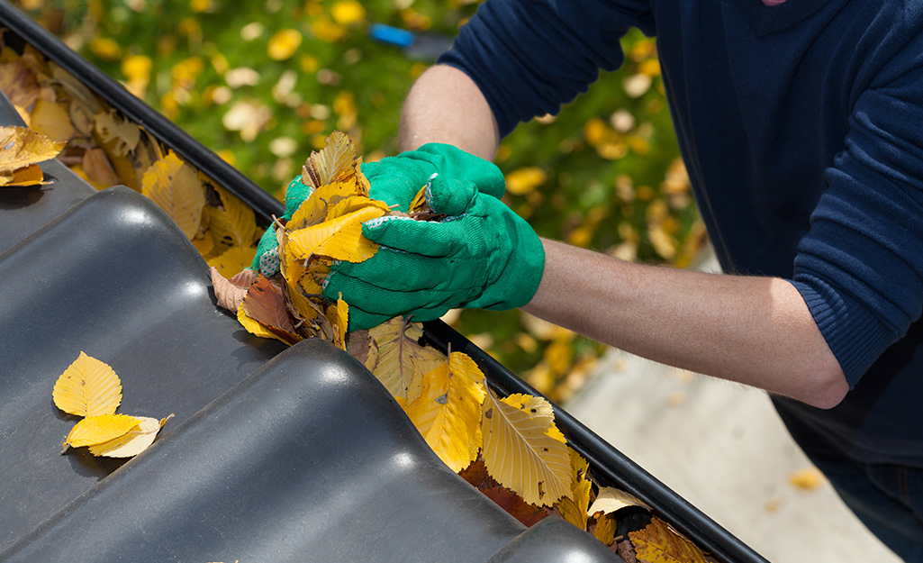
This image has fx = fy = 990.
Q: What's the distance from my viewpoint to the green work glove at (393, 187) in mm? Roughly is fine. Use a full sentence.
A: Looking through the camera, the green work glove at (393, 187) is about 651 mm away.
